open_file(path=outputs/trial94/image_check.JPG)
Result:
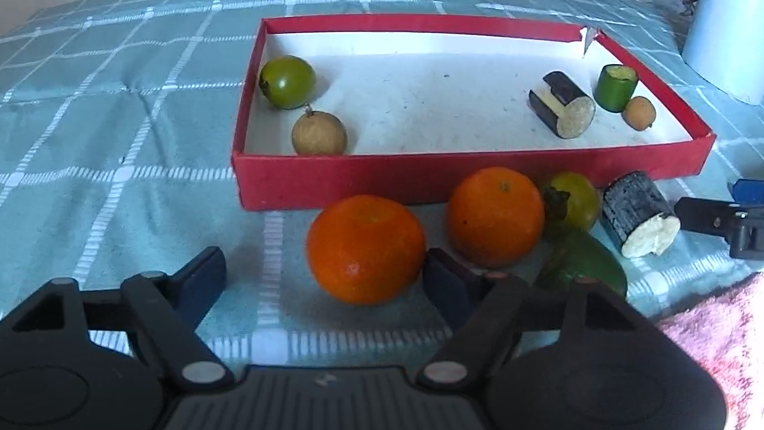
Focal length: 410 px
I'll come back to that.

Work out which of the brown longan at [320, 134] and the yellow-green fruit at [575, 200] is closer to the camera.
yellow-green fruit
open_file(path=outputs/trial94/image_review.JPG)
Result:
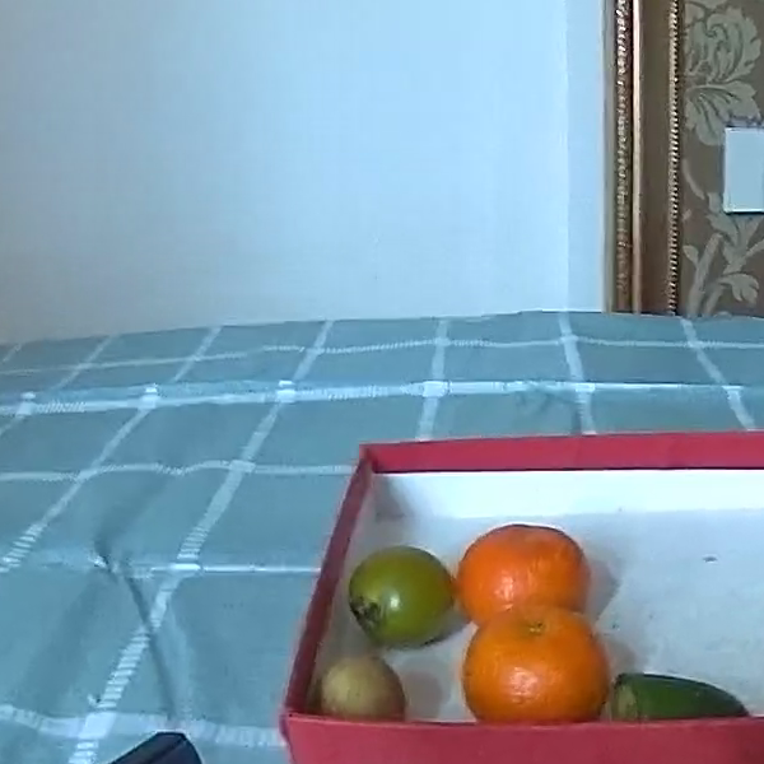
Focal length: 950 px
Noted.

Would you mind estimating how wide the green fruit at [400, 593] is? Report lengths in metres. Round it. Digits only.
0.04
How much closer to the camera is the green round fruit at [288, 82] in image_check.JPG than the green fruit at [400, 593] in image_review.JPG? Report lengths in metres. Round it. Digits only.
0.06
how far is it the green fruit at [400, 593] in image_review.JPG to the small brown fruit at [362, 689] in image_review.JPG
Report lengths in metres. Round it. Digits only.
0.05
